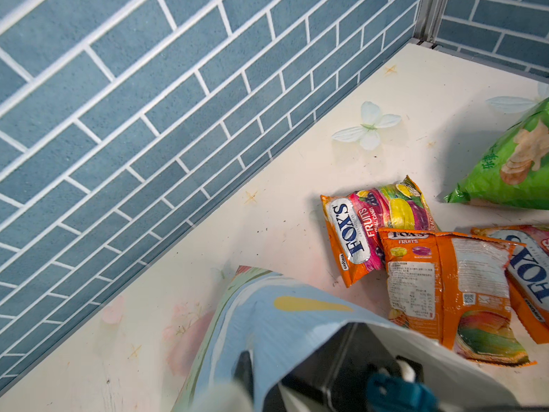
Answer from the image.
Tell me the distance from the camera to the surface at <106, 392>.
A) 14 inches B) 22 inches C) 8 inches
A)
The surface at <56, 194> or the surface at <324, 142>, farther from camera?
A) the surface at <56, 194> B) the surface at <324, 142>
B)
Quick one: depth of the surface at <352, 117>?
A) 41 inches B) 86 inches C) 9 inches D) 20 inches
D)
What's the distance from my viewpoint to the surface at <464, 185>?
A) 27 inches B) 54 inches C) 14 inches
C)
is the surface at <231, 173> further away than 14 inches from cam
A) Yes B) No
A)
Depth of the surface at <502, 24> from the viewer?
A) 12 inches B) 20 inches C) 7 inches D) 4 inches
B)
